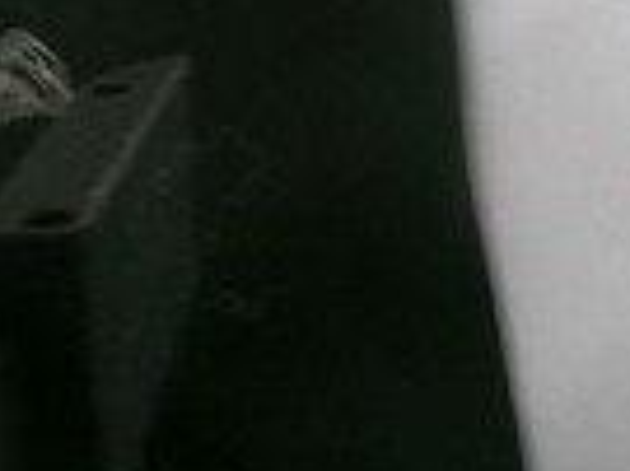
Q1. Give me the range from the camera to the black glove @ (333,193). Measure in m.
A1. about 0.137 meters

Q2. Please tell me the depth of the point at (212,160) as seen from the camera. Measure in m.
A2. about 0.135 meters

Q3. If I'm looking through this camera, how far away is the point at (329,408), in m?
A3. about 0.130 meters

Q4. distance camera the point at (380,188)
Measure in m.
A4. about 0.140 meters

